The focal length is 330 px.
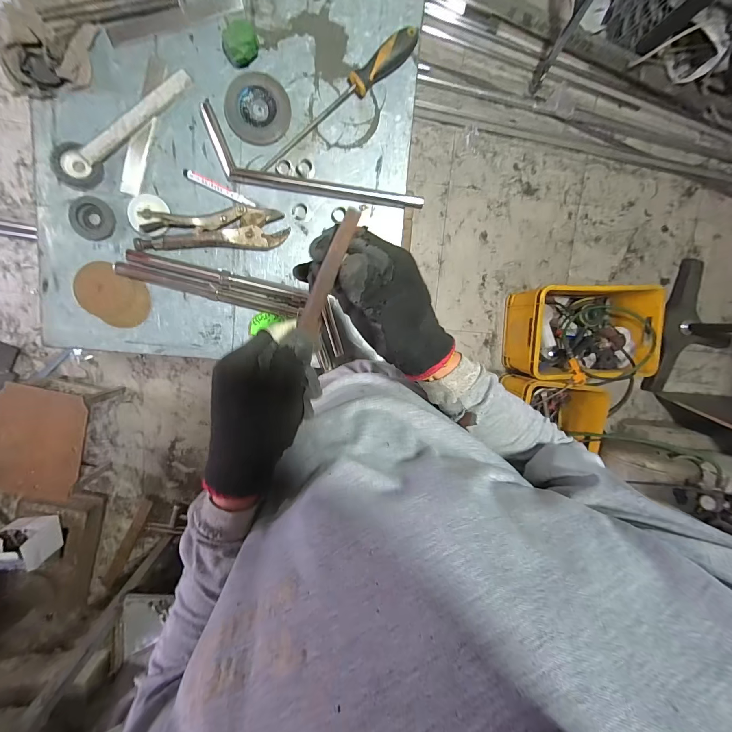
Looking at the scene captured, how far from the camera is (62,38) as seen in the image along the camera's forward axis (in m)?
0.440

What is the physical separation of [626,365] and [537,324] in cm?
49.0

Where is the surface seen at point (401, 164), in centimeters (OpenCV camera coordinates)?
(5.7, -32.7, 53.0)

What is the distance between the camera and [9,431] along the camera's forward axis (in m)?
1.129

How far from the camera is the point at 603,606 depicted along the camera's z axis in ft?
0.550

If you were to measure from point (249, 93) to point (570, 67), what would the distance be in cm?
156.8

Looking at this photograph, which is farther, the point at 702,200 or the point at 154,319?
the point at 702,200

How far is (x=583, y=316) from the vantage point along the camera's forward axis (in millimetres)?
1473

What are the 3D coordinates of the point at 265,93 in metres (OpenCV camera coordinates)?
(-0.152, -0.411, 0.492)

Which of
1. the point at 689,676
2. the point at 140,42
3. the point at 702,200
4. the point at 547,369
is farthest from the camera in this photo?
the point at 702,200

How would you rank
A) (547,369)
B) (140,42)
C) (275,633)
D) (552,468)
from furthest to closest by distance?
(547,369) → (140,42) → (552,468) → (275,633)

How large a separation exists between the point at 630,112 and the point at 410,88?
161.3cm

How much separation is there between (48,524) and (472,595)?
179.4 centimetres

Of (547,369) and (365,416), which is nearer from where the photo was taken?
(365,416)

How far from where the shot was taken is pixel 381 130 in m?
0.520

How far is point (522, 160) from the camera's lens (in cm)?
143.9

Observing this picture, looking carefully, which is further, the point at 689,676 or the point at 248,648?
the point at 248,648

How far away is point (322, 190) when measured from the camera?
52.4 cm

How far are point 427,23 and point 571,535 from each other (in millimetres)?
1853

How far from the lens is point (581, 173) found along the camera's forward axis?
1.472m

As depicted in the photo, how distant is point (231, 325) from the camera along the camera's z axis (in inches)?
21.17

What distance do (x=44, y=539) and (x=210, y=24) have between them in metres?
1.742

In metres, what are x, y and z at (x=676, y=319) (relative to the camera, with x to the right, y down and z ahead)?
(1.501, -0.223, 1.577)
